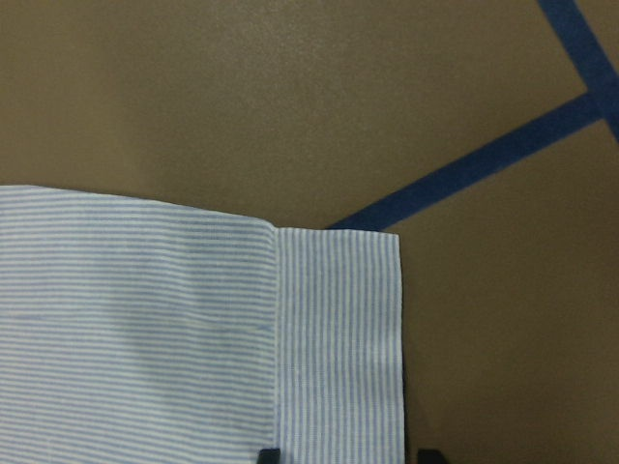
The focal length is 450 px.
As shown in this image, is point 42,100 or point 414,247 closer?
point 414,247

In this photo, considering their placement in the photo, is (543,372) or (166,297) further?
(166,297)

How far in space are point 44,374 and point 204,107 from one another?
12.6cm

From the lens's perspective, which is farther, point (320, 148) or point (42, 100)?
point (42, 100)

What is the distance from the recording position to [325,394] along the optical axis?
16.0 cm

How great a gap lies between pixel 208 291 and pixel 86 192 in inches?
2.56

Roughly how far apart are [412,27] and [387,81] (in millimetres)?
21

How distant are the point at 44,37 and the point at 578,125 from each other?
20.7 cm

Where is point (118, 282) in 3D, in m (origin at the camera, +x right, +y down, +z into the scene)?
(-0.076, 0.021, 0.177)

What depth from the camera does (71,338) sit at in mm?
181

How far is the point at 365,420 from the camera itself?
6.19 inches

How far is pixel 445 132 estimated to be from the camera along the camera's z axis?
0.509 ft

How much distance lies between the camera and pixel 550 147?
14.9 cm

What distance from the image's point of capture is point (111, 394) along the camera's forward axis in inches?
6.91

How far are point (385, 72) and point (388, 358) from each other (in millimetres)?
101

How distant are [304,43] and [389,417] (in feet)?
0.45

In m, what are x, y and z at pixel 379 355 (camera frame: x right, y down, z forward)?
(0.024, 0.044, 0.157)

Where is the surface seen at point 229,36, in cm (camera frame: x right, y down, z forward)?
(-3.1, -7.4, 16.9)

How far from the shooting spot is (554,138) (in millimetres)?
149

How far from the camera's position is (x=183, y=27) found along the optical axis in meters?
0.17

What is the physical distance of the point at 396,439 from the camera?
15.5 cm
